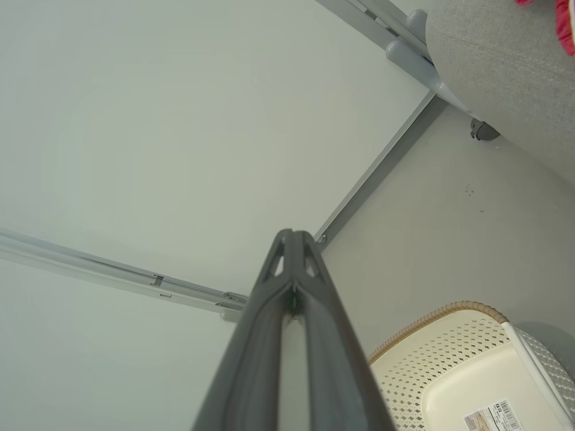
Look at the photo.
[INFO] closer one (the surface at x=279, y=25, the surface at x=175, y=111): the surface at x=279, y=25
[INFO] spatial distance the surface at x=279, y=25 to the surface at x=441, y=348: 26.9 in
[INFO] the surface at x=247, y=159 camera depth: 31.4 in
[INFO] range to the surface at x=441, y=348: 18.3 in
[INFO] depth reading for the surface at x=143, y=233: 36.6 in
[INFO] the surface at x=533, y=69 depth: 8.9 in
